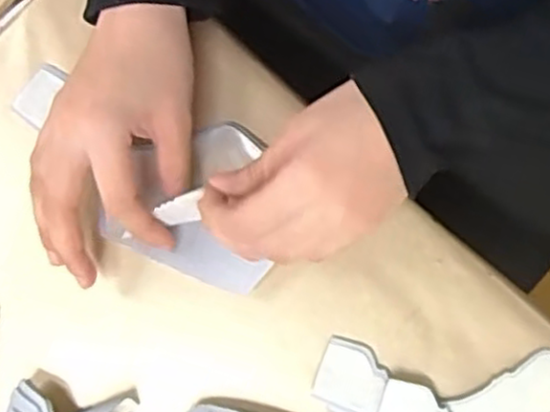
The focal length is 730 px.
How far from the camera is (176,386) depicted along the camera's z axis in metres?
0.411

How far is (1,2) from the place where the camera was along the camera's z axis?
17.47 inches

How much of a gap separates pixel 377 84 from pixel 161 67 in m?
0.117

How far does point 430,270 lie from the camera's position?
16.08 inches

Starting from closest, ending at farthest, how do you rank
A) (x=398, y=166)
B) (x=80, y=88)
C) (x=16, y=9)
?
1. (x=398, y=166)
2. (x=80, y=88)
3. (x=16, y=9)

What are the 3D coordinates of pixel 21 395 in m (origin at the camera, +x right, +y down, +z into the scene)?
(-0.135, 0.101, 0.398)

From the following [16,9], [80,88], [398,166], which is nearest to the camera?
[398,166]

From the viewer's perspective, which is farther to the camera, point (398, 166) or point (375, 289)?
point (375, 289)

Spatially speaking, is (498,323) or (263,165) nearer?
(263,165)

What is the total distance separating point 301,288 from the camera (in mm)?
412

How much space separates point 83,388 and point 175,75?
7.17 inches

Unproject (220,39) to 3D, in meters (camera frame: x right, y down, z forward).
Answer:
(-0.032, -0.098, 0.433)

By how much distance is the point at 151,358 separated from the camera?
0.415 m

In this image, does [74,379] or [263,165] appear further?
[74,379]

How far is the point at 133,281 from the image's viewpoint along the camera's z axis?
0.421 m

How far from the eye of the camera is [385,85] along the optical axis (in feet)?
1.145

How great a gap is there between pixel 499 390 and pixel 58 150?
26.7 centimetres

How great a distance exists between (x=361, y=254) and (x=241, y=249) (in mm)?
86

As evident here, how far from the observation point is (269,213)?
13.24 inches

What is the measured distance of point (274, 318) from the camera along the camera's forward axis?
1.344 feet

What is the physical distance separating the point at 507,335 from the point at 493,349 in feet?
0.037

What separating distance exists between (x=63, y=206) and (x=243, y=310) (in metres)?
0.112

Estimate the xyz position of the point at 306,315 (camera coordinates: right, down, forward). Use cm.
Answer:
(1.8, 6.1, 41.0)
